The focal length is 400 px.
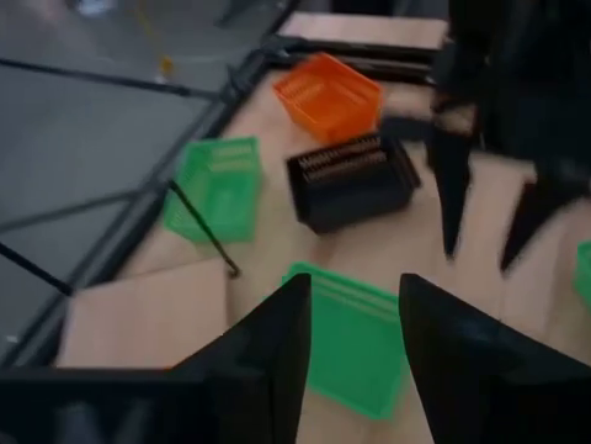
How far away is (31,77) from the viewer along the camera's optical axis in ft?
9.806

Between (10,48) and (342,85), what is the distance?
146.69 inches

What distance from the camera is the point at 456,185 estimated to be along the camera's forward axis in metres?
0.249

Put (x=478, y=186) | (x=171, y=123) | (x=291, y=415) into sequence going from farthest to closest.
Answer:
(x=171, y=123) → (x=478, y=186) → (x=291, y=415)

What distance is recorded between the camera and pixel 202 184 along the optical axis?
2.010ft

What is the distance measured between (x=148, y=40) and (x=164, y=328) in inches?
118.27

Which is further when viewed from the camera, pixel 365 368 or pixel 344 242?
pixel 344 242

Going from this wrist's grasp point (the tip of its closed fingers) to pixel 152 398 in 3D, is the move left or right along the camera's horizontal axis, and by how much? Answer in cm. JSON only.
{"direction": "left", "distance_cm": 3.0}

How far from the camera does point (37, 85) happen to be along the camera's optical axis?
2899 mm

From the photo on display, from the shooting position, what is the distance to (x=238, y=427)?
0.044 m

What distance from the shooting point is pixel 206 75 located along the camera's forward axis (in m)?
2.501

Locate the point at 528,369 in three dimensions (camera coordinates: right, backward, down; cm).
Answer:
(3.5, -5.6, 2.2)

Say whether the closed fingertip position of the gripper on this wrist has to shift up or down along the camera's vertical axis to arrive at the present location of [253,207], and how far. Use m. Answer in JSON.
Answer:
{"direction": "up", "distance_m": 0.040}

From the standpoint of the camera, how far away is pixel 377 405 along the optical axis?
38.9cm

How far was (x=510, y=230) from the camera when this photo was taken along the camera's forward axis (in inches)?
10.77

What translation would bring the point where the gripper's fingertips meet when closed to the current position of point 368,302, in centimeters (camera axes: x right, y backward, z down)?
(6.6, -34.1, 7.2)

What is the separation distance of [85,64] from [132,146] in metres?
1.133

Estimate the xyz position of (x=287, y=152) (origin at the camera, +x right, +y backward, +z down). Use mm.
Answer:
(-11, -626, -108)

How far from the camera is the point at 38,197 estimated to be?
218.1cm

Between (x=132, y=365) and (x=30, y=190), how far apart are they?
7.263 feet

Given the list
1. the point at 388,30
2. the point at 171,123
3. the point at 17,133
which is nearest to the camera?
the point at 388,30

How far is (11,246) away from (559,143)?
235.9 cm

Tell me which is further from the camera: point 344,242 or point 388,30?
point 388,30

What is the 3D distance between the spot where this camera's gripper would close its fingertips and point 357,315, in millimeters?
354

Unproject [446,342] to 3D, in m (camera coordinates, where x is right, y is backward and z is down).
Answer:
(0.029, -0.074, 0.023)

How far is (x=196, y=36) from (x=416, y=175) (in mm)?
2771

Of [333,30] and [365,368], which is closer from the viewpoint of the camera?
[365,368]
